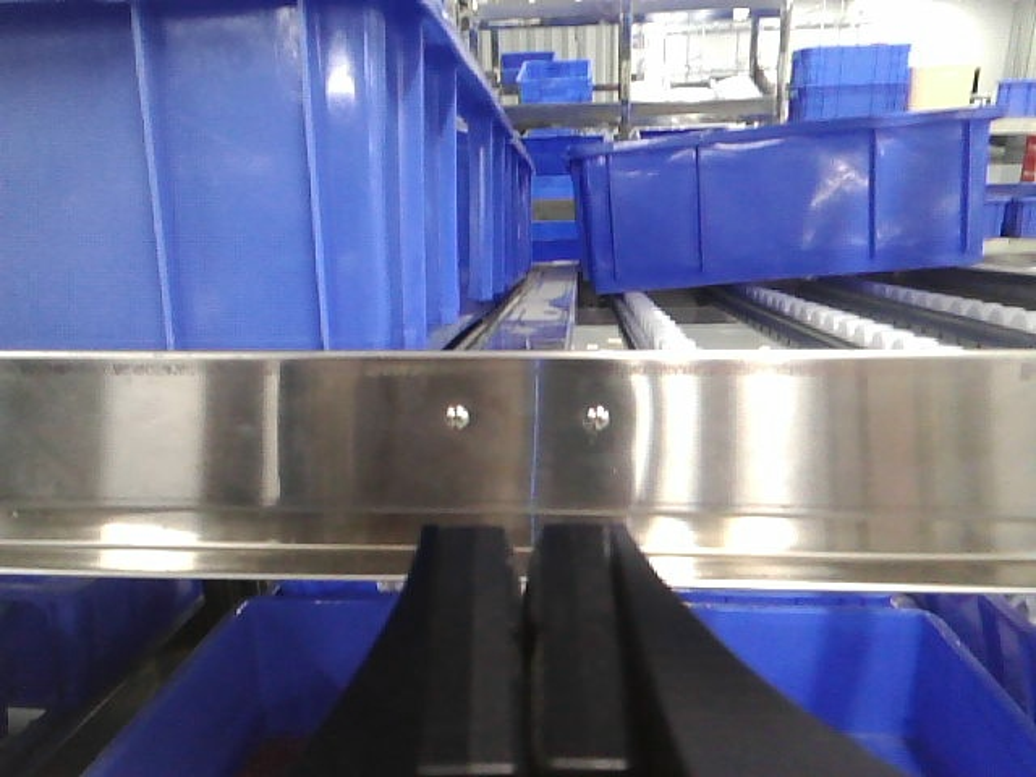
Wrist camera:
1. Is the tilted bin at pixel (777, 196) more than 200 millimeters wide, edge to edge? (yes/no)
no
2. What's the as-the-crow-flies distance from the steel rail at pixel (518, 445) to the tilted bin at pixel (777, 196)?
681 millimeters
